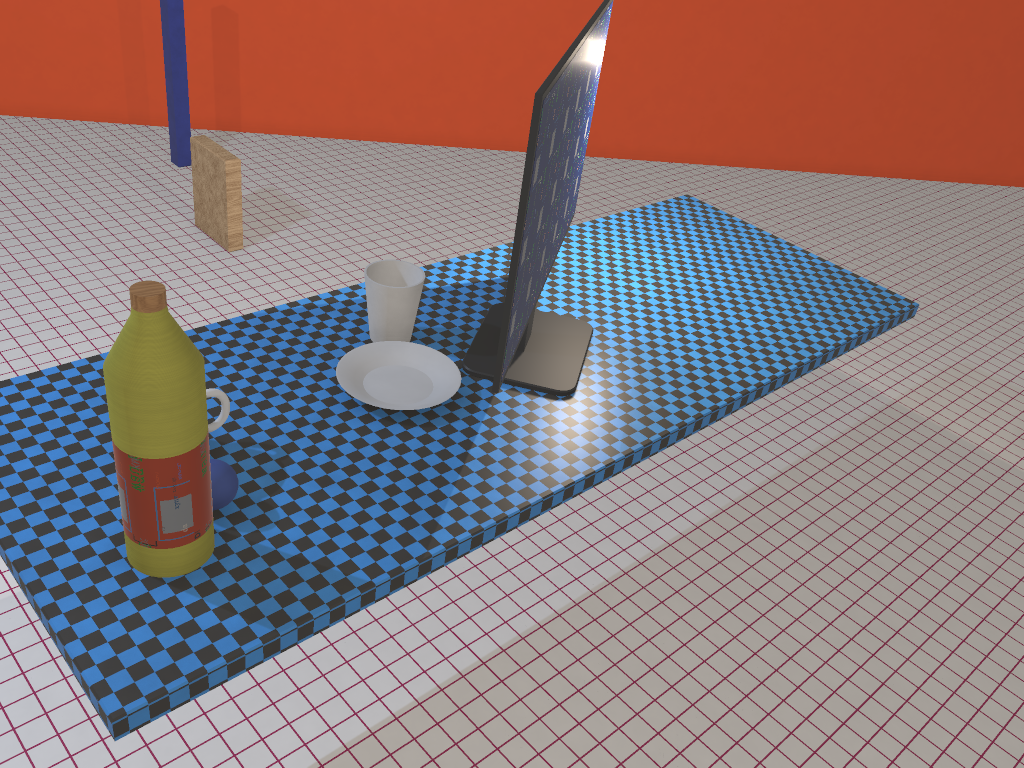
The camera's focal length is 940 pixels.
[INFO] sensor-to-monitor at [544, 231] distance: 4 feet
[INFO] nearest to cam (the surface at [245, 23]|the plate at [398, 375]): the plate at [398, 375]
[INFO] camera proximity the bottle at [160, 438] vs the cup at [392, 302]: the bottle
[INFO] depth at the surface at [372, 266]: 4 feet
